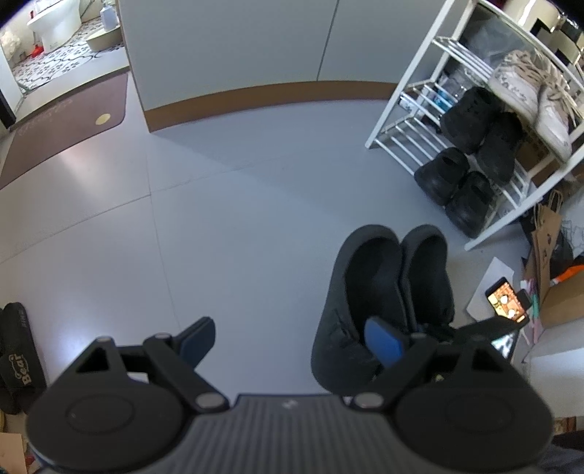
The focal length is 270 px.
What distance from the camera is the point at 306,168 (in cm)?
64.8

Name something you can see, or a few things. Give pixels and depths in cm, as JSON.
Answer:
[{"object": "floor", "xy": [237, 219], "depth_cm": 57.2}]

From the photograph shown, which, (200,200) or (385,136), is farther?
(385,136)

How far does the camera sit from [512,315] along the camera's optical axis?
0.541 m

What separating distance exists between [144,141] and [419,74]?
937 mm

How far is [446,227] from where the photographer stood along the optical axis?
2.151 ft

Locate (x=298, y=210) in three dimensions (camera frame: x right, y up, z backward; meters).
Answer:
(0.018, 0.104, -0.600)

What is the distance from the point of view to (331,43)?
1.792 feet

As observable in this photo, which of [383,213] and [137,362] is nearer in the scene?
[137,362]

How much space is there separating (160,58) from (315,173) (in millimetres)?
479

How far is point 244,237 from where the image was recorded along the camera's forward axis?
55.9 cm

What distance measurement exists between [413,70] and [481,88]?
0.202 m

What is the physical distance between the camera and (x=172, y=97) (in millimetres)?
548

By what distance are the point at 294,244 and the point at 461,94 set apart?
2.790 feet

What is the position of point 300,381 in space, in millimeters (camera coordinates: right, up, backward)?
(21, -235, -471)

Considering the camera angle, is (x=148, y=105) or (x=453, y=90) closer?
(x=148, y=105)

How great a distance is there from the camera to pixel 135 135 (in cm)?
62.2

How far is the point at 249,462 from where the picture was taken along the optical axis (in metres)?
0.040
